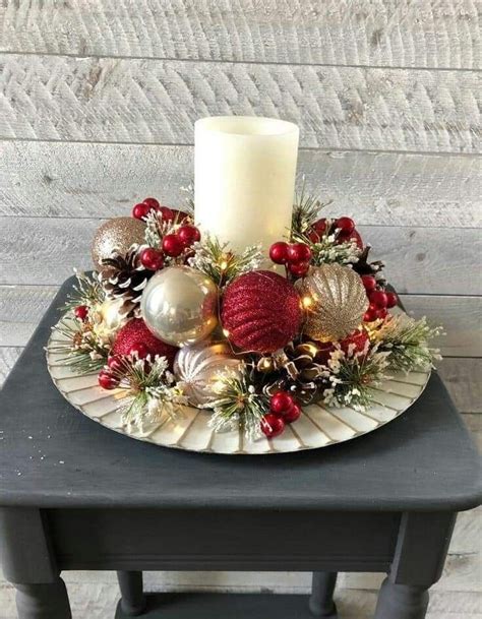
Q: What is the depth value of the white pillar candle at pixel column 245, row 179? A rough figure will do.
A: About 72 cm
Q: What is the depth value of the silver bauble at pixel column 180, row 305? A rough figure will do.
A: About 68 cm
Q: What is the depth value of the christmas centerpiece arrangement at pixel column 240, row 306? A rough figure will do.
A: About 68 cm
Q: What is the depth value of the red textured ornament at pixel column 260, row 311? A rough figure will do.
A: About 68 cm
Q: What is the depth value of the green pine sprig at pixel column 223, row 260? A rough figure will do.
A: About 72 cm
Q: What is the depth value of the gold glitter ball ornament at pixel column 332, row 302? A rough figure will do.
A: About 70 cm
